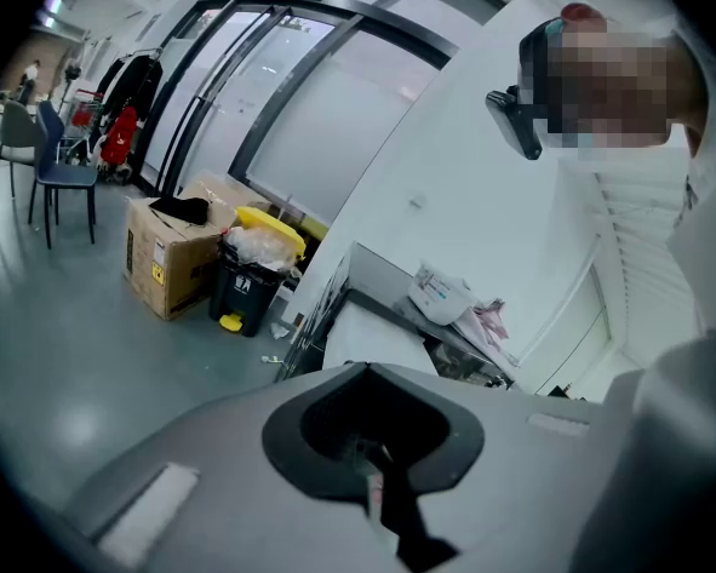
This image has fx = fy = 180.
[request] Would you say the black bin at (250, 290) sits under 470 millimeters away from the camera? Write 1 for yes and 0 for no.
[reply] 0
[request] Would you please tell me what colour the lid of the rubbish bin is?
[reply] The lid of the bin is yellow.
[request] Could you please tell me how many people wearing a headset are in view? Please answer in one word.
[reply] One
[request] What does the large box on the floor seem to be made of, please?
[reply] Brown cardboard
